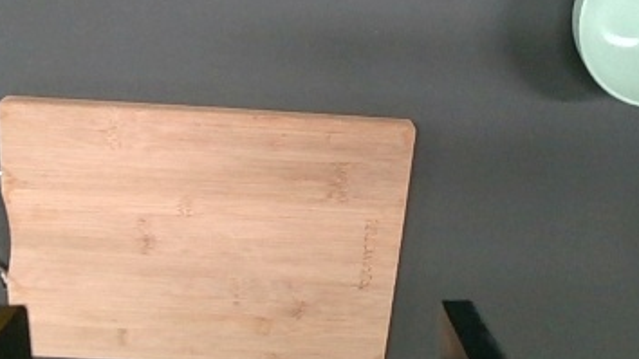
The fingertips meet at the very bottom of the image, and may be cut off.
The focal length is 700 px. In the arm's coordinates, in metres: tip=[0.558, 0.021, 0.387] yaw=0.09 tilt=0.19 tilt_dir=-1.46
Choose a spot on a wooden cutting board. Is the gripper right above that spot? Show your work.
Wooden cutting board: pixel (186, 237)
Spot straight below the gripper: (265, 26)
Error right in the picture ≈ -0.070 m
Error up in the picture ≈ -0.174 m
Picture right, in the arm's axes = (cos(yaw), sin(yaw)) = (cos(0.09), sin(0.09)) = (0.996, 0.090)
Picture up, in the arm's axes = (-sin(yaw), cos(yaw)) = (-0.090, 0.996)
Move = error right × picture right + error up × picture up = -0.070 × (0.996, 0.090) + (-0.174) × (-0.090, 0.996) = (-0.054, -0.180) m
Target = tip + move = (0.558, 0.021) + (-0.054, -0.180) = (0.504, -0.159) m
Distance to move = √((-0.054)² + (-0.180)²) = 0.188 m
Lined up (within 0.02 m)? 0.188 ≥ 0.02, so no
